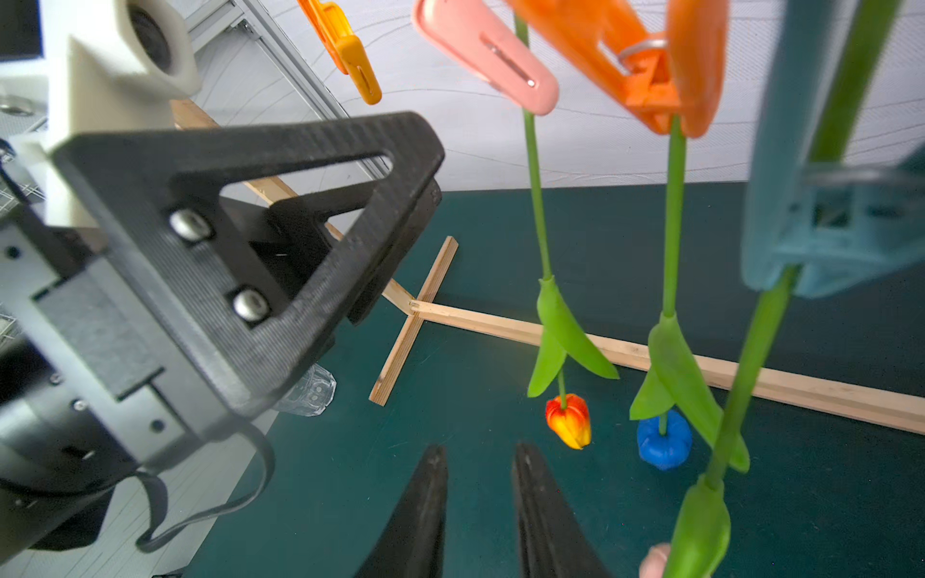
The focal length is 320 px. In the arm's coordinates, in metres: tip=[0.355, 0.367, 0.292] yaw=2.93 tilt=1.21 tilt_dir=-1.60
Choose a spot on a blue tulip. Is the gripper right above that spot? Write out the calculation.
Blue tulip: pixel (665, 441)
Where the gripper would land: (605, 542)
Error right in the image ≈ 0.070 m
Error up in the image ≈ 0.064 m
Image right, in the arm's axes = (cos(yaw), sin(yaw)) = (cos(2.93), sin(2.93)) = (-0.978, 0.210)
Image up, in the arm's axes = (-sin(yaw), cos(yaw)) = (-0.210, -0.978)
Move = error right * image right + error up * image up = 0.070 * (-0.978, 0.210) + 0.064 * (-0.210, -0.978) = (-0.082, -0.048) m
Goal = tip + move = (0.355, 0.367) + (-0.082, -0.048) = (0.273, 0.319) m
Distance to move = sqrt((-0.082)^2 + (-0.048)^2) = 0.095 m
Lined up (within 0.02 m)? 0.095 >= 0.02, so no
